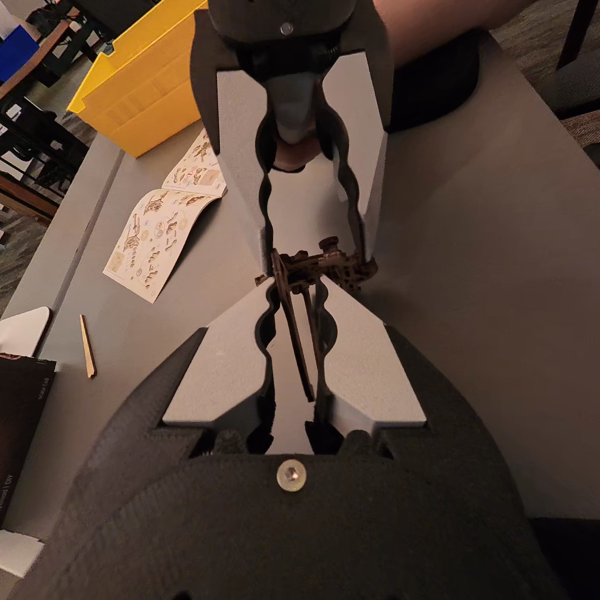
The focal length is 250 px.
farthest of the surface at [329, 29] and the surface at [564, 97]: the surface at [564, 97]
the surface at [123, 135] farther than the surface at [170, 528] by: 39 centimeters
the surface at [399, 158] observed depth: 22 centimeters
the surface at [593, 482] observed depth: 11 centimeters
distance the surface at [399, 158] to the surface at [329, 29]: 13 centimeters
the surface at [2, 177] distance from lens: 168 centimeters
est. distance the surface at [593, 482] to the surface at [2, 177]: 278 centimeters
